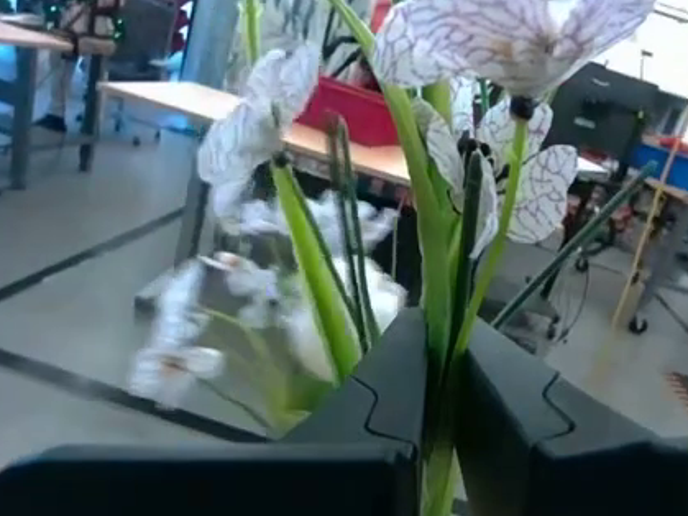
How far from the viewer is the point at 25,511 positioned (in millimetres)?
37

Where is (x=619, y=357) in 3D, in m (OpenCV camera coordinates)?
(1.471, 0.529, 2.723)

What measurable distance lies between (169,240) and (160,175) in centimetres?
126.6

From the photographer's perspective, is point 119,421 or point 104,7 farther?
point 104,7

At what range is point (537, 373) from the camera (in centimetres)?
7.5

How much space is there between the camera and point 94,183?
3.784 metres

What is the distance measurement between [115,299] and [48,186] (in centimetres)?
153.7

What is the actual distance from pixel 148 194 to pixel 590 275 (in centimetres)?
315.8

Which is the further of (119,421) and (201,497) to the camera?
(119,421)

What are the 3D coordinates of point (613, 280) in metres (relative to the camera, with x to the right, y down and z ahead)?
(2.005, 0.165, 3.799)

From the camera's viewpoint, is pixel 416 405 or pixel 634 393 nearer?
pixel 416 405

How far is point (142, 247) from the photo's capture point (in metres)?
2.988

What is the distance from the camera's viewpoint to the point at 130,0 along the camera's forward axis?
3710mm

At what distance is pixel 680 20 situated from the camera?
3.379m

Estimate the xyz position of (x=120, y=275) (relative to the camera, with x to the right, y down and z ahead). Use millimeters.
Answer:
(-1052, 79, 2647)

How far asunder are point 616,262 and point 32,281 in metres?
3.705

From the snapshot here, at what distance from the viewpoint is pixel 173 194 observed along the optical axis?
388.8 cm

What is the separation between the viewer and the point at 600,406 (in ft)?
0.213

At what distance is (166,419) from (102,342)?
1.725 feet

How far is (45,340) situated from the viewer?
207.6cm

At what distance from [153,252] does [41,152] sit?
1.238 metres

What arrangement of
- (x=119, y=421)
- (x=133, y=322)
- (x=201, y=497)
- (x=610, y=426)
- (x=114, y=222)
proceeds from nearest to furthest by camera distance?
(x=201, y=497) < (x=610, y=426) < (x=119, y=421) < (x=133, y=322) < (x=114, y=222)

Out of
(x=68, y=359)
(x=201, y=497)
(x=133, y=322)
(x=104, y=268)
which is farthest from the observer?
(x=104, y=268)
